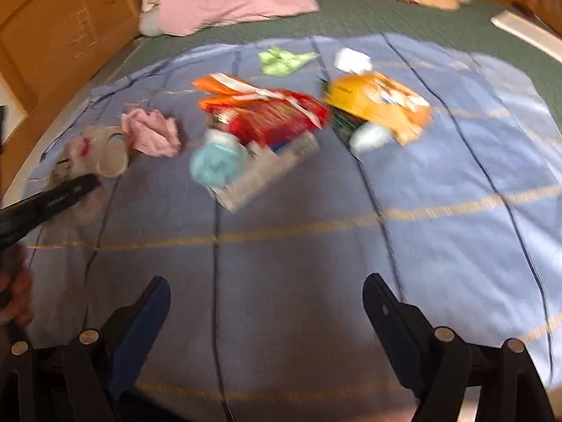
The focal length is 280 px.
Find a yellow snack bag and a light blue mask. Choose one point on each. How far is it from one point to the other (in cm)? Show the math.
Yellow snack bag: pixel (377, 100), depth ~ 27.2 cm
Light blue mask: pixel (217, 163), depth ~ 28.5 cm
Difference in the image plane ~ 18.4 cm
Depth difference = 28.5 - 27.2 = 1.3 cm
Total distance = sqrt(difference in the image plane**2 + depth difference**2) = sqrt(18.4**2 + 1.3**2) = 18.4 cm
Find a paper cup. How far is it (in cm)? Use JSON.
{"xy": [111, 157], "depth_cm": 36.2}
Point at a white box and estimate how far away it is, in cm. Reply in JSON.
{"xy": [267, 173], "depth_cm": 31.2}
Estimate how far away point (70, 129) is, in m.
0.523
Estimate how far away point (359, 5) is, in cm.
69.1
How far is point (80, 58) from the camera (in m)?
0.585
